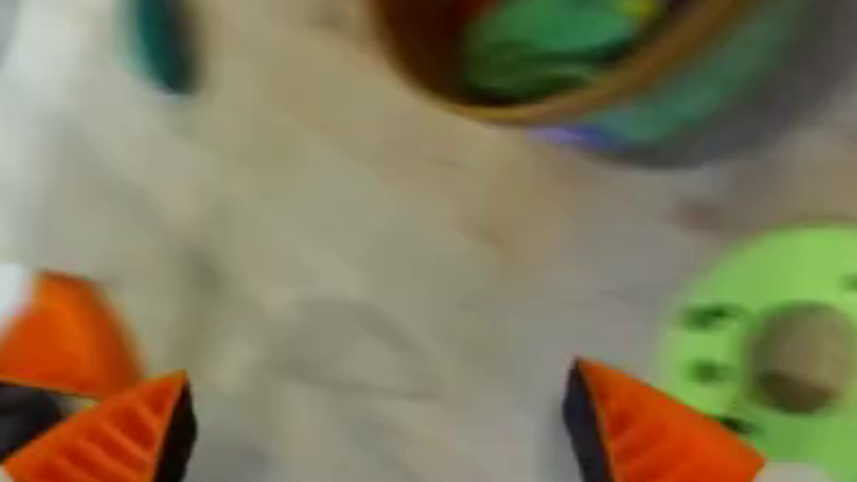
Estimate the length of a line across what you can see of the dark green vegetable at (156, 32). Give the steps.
Physical size: about 3.9 cm
Edge pixels: (127, 39), (189, 26)
Size in the image = sqrt((189 - 127)^2 + (39 - 26)^2) = 63 px
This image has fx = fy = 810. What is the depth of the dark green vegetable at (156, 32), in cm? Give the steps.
Distance = focal length * physical size / size in the image = 810 * 3.9 / 63 = 50.1 cm
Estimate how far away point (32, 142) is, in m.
0.611
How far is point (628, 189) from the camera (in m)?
0.316
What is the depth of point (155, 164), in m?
0.513
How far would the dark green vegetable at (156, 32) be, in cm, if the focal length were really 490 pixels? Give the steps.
Distance = focal length * physical size / size in the image = 490 * 3.9 / 63 = 30.3 cm
